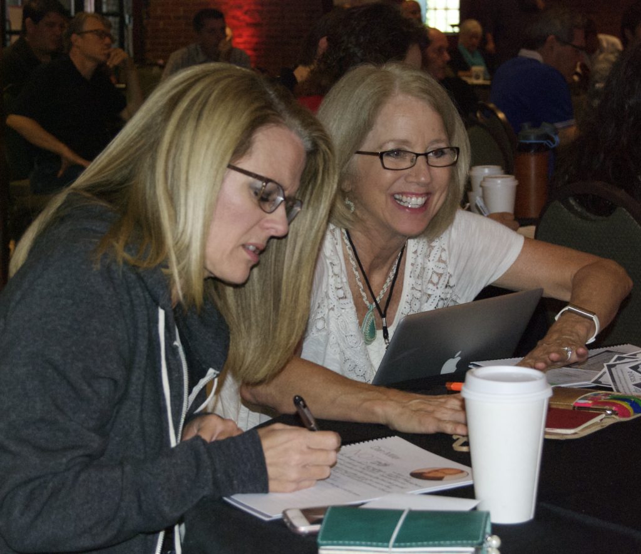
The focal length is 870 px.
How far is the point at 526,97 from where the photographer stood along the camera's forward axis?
5.17m

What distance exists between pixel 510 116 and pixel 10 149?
9.74ft

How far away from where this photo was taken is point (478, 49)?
1195 centimetres

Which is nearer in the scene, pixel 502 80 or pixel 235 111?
pixel 235 111

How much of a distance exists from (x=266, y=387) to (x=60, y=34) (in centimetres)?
516

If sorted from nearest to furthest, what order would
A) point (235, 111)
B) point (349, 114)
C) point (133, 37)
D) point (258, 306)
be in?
point (235, 111) < point (258, 306) < point (349, 114) < point (133, 37)

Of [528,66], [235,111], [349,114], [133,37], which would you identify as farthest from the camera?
[133,37]

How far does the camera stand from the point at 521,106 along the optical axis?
17.1ft

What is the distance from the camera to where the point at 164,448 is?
1326 mm

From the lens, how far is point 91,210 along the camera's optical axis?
1.28 metres

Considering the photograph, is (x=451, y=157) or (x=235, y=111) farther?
(x=451, y=157)

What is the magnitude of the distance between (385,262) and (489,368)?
3.72 feet

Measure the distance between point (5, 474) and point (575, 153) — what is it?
7.14 feet

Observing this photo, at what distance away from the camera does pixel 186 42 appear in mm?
11867

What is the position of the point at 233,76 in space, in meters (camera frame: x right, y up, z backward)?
(-0.13, 0.31, -1.34)

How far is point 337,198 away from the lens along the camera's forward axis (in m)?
2.11

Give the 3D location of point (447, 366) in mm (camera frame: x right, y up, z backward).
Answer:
(263, -186, -1816)

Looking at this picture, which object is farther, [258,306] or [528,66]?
[528,66]

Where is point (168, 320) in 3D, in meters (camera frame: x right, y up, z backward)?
(-0.22, -0.06, -1.29)

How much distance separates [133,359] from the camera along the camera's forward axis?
1.24m

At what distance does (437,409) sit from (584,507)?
38cm

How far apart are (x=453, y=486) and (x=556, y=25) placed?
189 inches

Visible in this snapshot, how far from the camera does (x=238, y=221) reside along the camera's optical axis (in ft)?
4.32
